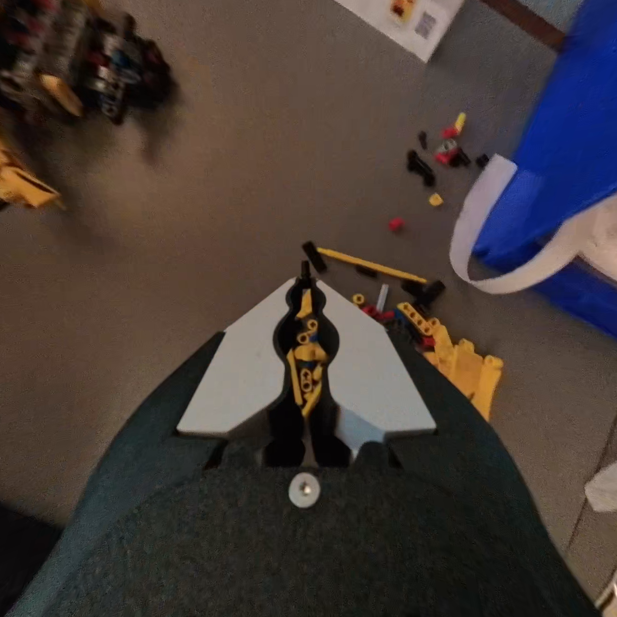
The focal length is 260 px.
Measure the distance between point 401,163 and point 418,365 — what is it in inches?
7.42

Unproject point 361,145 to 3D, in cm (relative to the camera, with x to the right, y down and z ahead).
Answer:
(4.2, -12.8, 20.5)

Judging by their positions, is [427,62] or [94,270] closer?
[94,270]

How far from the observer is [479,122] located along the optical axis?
219mm

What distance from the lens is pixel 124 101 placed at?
167 millimetres

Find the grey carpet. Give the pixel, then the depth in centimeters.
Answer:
(267, 165), 19.6 centimeters

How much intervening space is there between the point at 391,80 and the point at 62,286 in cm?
28.8

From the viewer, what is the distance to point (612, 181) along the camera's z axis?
0.111 m

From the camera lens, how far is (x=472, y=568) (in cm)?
4.0

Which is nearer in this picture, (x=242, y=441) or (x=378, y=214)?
(x=242, y=441)

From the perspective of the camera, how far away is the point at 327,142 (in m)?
0.202

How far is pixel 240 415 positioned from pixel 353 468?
1.18 inches

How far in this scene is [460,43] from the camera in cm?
22.0

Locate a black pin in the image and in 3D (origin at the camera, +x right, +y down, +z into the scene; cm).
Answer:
(305, 268), at (-0.2, -2.8, 18.4)

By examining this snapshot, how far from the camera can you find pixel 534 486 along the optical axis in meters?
0.208

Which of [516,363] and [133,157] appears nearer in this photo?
[133,157]

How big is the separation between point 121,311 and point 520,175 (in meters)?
0.300

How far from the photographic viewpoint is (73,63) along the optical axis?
0.162 meters

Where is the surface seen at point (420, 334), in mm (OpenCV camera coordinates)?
(85, 20, 199)
